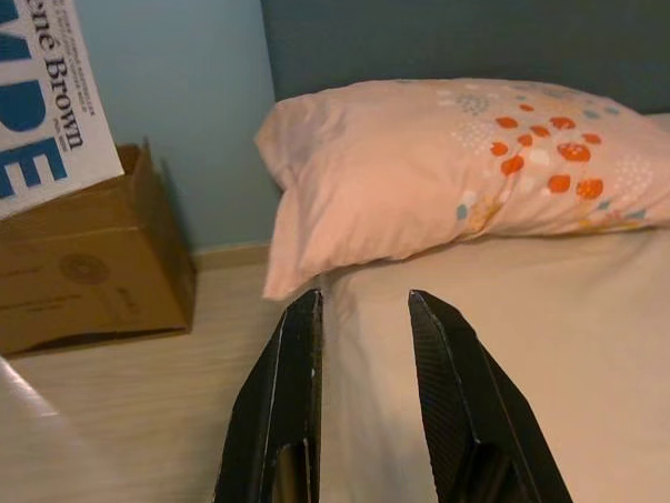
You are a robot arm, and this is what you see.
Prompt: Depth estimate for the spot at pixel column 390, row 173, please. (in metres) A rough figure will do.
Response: 0.55m

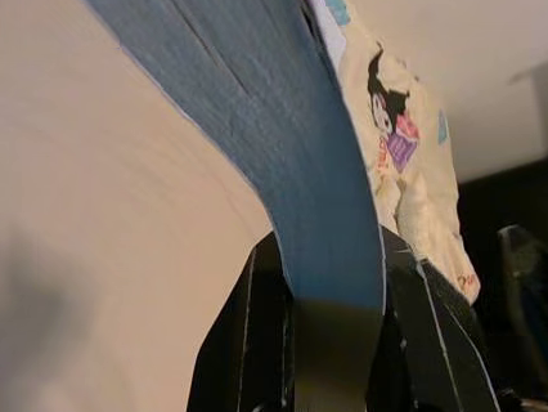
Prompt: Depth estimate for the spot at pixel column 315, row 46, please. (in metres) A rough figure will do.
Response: 0.06m

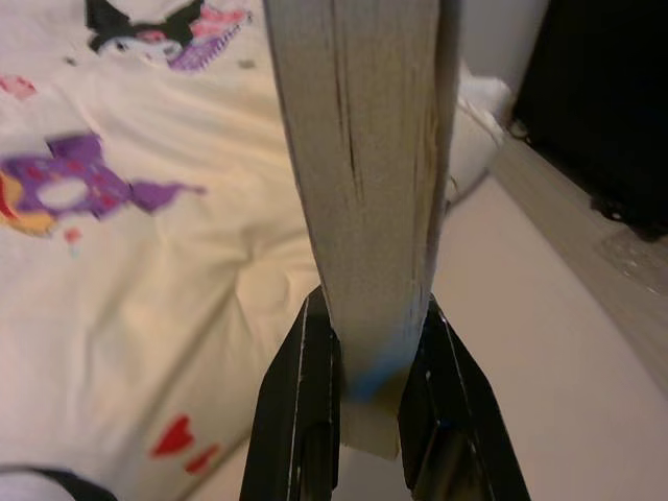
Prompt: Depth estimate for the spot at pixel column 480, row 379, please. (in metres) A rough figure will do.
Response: 0.07m

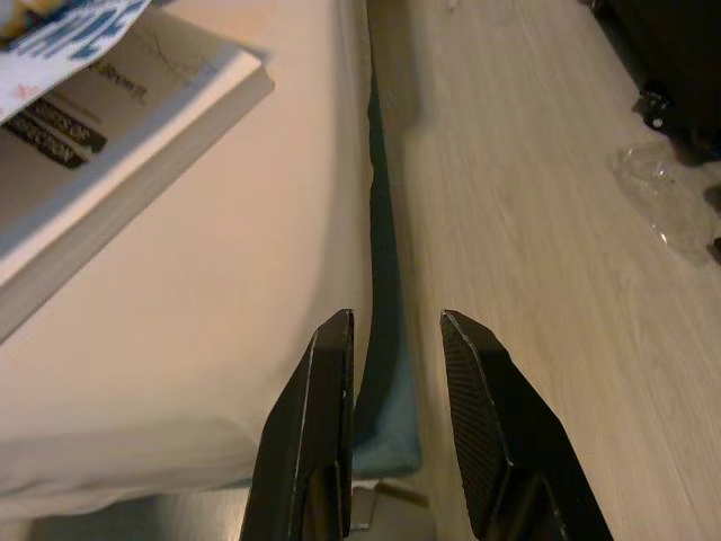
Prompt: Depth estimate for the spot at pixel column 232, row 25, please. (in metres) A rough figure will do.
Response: 0.27m

